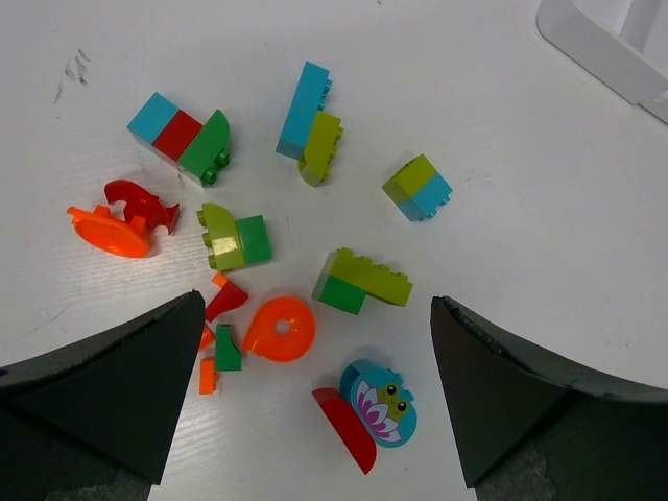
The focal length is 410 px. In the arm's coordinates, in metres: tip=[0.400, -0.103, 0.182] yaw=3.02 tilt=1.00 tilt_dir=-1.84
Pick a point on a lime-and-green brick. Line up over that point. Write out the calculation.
Lime-and-green brick: pixel (360, 280)
Spot straight below the gripper: (277, 297)
Offset right in the image ≈ 0.059 m
Offset up in the image ≈ 0.013 m
Image right, in the arm's axes = (cos(yaw), sin(yaw)) = (cos(3.02), sin(3.02)) = (-0.993, 0.121)
Image up, in the arm's axes = (-sin(yaw), cos(yaw)) = (-0.121, -0.993)
Move = offset right · image right + offset up · image up = 0.059 · (-0.993, 0.121) + 0.013 · (-0.121, -0.993) = (-0.060, -0.006) m
Goal = tip + move = (0.400, -0.103) + (-0.060, -0.006) = (0.340, -0.109) m
Distance to move = √((-0.060)² + (-0.006)²) = 0.060 m
Already lined up (within 0.02 m)? 0.060 ≥ 0.02, so no
